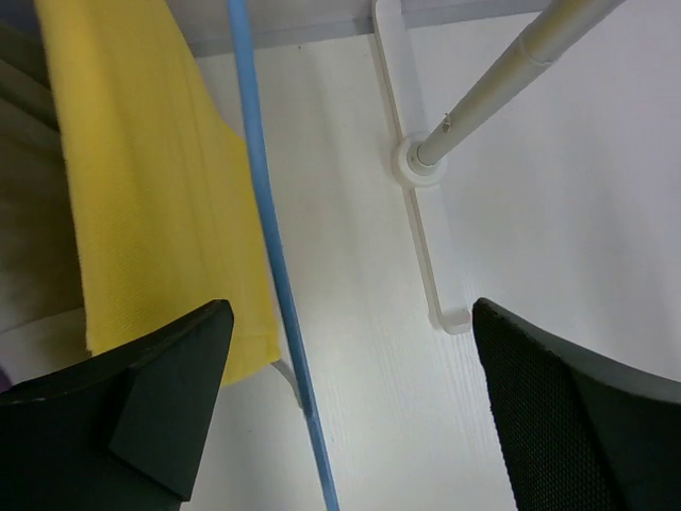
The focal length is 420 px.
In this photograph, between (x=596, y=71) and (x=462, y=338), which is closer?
(x=462, y=338)

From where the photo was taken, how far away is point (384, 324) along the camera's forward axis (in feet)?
1.474

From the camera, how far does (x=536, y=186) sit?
18.78 inches

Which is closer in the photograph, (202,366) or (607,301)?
(202,366)

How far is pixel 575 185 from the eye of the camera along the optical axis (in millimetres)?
482

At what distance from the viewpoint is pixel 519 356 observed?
0.351ft

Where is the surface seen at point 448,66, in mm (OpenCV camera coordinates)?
(118, -217, 474)

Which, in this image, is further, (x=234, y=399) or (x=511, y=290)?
(x=511, y=290)

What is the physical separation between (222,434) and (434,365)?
0.768 ft

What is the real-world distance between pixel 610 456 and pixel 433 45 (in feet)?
1.616

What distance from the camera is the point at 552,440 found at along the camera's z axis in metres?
0.089

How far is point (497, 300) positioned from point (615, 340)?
151mm

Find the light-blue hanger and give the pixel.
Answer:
[270, 245]

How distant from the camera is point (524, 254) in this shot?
47.1 cm

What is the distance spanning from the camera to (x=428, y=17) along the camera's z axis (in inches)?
18.72

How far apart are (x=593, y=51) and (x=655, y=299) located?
30.6cm

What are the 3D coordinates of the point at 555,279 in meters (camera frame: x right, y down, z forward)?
(0.240, 0.027, 0.473)

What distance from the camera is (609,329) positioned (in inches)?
18.77
